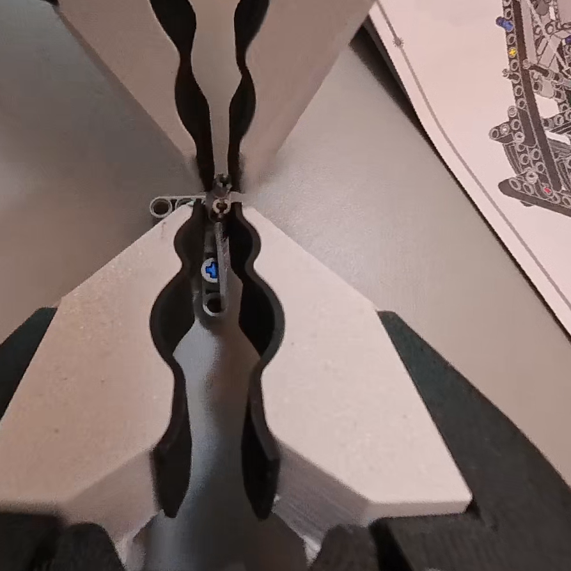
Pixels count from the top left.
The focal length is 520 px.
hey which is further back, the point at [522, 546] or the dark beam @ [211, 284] dark beam @ [211, 284]
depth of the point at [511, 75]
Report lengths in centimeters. 19.8
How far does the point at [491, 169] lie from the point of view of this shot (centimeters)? 18.6
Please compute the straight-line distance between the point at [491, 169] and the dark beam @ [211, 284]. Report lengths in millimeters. 105
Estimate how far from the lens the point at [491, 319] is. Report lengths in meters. 0.170
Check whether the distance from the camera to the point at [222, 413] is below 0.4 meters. yes
